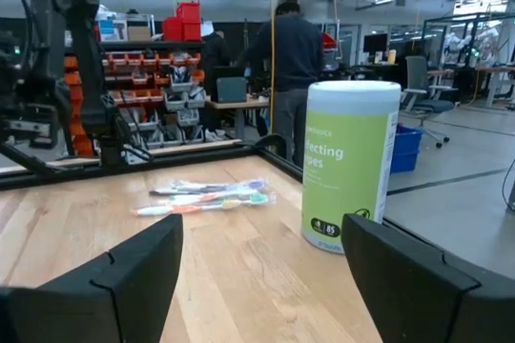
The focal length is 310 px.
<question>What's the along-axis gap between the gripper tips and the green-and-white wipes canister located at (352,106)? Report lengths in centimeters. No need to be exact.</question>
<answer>24</answer>
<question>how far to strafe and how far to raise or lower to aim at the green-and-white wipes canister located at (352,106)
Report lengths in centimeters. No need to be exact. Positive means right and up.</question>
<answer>12, 1</answer>
